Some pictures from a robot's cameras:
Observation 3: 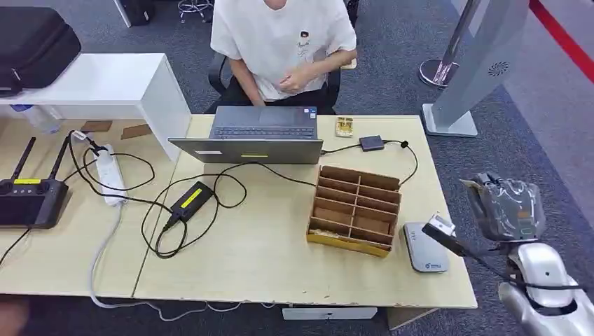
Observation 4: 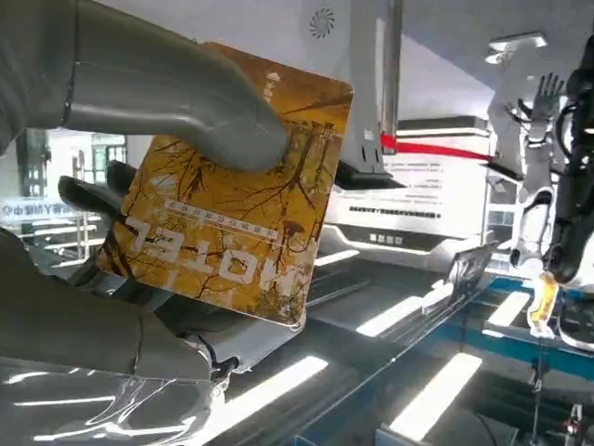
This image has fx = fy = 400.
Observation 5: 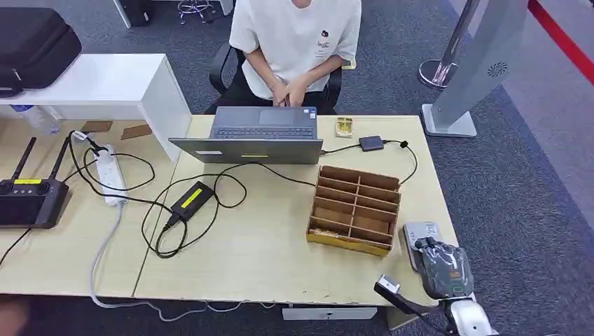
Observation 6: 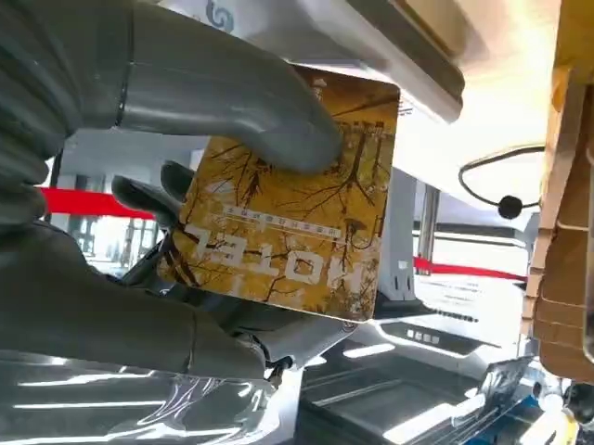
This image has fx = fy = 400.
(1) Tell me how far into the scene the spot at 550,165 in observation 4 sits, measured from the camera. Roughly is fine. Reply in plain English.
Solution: The z-distance from the camera to the spot at 550,165 in observation 4 is 1.7 m.
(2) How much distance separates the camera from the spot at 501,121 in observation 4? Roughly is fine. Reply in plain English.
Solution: The z-distance from the camera to the spot at 501,121 in observation 4 is 3.1 m.
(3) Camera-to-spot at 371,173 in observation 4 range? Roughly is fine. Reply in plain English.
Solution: The camera's distance to the spot at 371,173 in observation 4 comes out to 1.3 m.
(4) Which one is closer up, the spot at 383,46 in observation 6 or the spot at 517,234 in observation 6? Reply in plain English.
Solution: Between the spot at 383,46 in observation 6 and the spot at 517,234 in observation 6, the lens is nearest to the spot at 383,46 in observation 6.
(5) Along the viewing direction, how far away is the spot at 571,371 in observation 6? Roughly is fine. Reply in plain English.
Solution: The camera is separated from the spot at 571,371 in observation 6 by 0.2 m.
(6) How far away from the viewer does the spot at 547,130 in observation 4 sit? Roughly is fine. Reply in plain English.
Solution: Relative to the camera, the spot at 547,130 in observation 4 sits at a depth of 1.7 m.
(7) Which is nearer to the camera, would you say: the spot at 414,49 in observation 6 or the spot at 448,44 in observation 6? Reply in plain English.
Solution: Between the spot at 414,49 in observation 6 and the spot at 448,44 in observation 6, the lens is nearest to the spot at 414,49 in observation 6.
